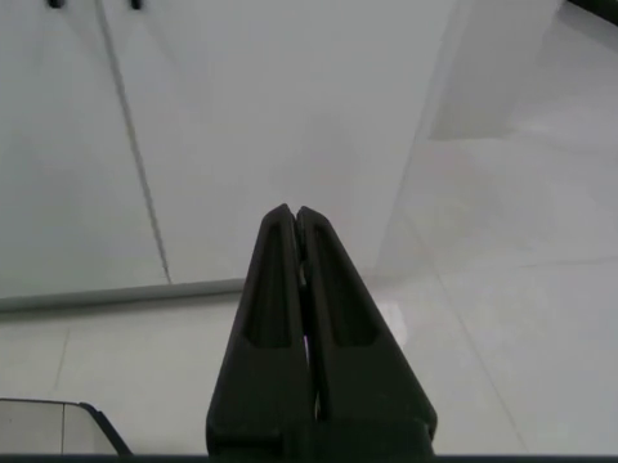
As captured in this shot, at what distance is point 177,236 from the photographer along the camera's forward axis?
0.659 metres

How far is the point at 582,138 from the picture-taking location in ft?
4.495

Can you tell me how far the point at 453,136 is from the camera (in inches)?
53.17

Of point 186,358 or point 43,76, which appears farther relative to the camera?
point 186,358

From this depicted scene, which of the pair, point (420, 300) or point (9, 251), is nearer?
point (9, 251)

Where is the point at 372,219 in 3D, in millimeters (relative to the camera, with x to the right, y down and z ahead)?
(102, -20, 712)

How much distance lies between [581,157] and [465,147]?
332 millimetres

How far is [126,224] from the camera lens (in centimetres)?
62.6

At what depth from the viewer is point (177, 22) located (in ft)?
1.425

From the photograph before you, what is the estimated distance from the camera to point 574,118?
1448 mm

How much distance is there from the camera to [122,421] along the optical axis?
671 millimetres

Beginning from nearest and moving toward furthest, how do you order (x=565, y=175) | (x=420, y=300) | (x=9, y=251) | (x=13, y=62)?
1. (x=13, y=62)
2. (x=9, y=251)
3. (x=420, y=300)
4. (x=565, y=175)

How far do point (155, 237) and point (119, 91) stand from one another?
0.251 metres

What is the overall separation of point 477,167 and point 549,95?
1.856 feet

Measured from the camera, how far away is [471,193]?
1.152 meters

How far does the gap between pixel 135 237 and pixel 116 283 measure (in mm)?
123

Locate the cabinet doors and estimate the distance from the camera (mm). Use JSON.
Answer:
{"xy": [116, 129], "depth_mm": 513}

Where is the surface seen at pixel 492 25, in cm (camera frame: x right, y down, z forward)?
(47.6, -54.3, 114.7)
